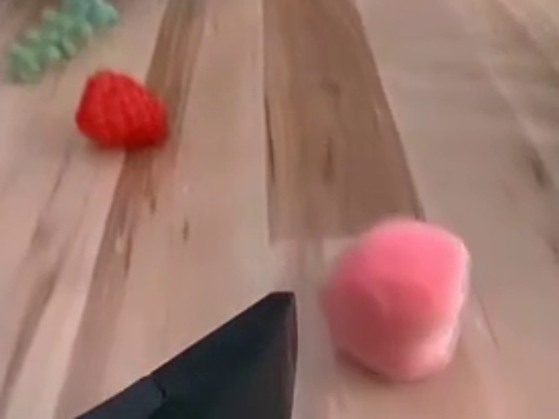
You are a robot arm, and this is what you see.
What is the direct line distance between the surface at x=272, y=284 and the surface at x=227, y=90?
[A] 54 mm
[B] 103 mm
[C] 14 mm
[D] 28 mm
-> [B] 103 mm
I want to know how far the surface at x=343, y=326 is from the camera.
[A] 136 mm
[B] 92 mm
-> [A] 136 mm
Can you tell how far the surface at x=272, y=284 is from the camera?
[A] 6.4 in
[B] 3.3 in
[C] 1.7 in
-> [A] 6.4 in
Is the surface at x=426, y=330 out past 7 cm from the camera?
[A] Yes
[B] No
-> [A] Yes
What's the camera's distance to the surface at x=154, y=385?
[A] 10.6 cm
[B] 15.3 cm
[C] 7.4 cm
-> [C] 7.4 cm
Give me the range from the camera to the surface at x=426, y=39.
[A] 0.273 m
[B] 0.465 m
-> [A] 0.273 m
